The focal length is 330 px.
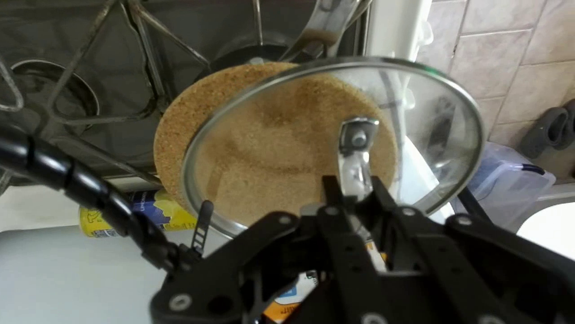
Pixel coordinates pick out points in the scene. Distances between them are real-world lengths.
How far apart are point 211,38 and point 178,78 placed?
55mm

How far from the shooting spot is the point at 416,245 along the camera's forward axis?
0.098 m

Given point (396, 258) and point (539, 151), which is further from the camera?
point (539, 151)

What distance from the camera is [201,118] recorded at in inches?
8.29

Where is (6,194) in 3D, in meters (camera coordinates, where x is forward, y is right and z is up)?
(0.415, -0.355, -0.039)

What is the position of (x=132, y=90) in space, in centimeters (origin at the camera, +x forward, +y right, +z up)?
(34.9, -16.6, 7.7)

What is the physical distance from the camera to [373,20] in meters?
0.314

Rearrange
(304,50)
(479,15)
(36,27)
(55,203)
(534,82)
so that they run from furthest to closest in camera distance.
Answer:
(534,82)
(479,15)
(55,203)
(36,27)
(304,50)

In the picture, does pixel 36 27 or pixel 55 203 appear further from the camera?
pixel 55 203

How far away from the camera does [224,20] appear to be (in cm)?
30.9

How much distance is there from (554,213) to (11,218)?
1.129m

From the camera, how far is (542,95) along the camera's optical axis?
4.641 feet

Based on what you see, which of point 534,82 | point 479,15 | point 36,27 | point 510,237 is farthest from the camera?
point 534,82

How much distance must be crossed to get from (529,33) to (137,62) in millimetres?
1440

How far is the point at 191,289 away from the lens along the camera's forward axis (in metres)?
0.086

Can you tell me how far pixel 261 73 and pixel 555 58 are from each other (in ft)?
5.212

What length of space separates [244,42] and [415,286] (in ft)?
0.953

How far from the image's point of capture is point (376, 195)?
0.145 m

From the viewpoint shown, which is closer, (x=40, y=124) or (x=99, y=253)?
(x=40, y=124)

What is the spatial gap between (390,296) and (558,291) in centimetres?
4.9

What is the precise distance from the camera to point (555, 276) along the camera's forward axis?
0.093 meters

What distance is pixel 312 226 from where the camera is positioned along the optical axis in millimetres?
126

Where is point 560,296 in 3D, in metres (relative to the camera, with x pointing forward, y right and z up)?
(0.091, 0.075, -0.037)
